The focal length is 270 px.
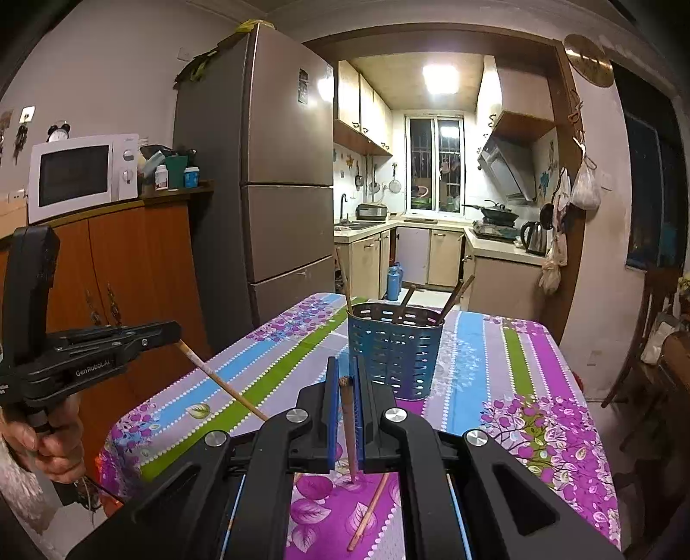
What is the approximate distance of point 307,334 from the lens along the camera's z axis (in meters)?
0.65

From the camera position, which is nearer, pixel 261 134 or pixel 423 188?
pixel 261 134

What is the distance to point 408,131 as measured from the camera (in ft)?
9.92

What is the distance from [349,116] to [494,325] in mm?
1962

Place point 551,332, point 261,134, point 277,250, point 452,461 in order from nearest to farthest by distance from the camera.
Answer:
point 452,461 < point 261,134 < point 277,250 < point 551,332

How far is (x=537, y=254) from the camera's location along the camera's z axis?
1.36m

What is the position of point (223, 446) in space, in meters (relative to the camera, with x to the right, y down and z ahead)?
(-0.036, 0.045, 0.063)

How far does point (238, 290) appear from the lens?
968 mm

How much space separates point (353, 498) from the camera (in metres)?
0.25

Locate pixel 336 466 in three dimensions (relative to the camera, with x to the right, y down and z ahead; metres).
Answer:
(-0.010, 0.226, 0.295)

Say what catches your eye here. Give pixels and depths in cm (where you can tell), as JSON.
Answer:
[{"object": "microwave", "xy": [82, 172]}, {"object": "orange cabinet", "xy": [130, 267], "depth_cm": 66.9}, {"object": "tall fridge", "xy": [276, 185], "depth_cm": 91.3}]

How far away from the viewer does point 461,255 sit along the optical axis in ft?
8.97

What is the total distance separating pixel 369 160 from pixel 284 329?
3225 mm

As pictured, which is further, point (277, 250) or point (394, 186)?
point (394, 186)

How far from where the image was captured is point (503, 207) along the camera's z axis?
184.4cm

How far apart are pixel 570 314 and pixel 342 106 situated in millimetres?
2097

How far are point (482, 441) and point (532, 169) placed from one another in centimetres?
236.8

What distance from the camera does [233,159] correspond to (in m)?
0.80
